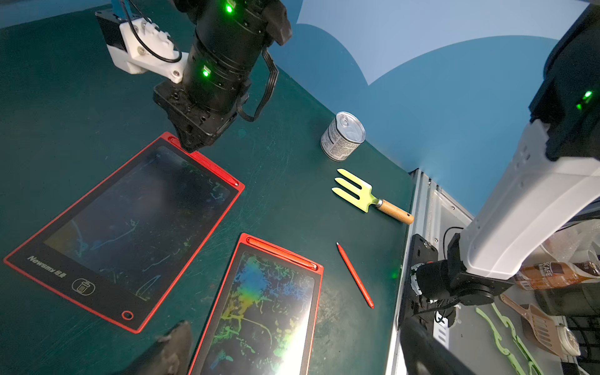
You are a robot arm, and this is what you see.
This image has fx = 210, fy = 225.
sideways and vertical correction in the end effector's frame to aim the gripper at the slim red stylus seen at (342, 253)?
0.080 metres right / 0.152 metres down.
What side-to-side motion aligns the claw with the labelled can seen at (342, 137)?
0.089 metres right.
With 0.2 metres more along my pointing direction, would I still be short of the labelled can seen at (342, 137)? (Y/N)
Y.
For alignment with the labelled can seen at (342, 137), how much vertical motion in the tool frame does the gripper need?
0.009 metres up.
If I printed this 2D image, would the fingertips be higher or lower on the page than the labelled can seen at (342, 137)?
Lower.
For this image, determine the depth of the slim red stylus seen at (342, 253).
Approx. 0.365 metres.
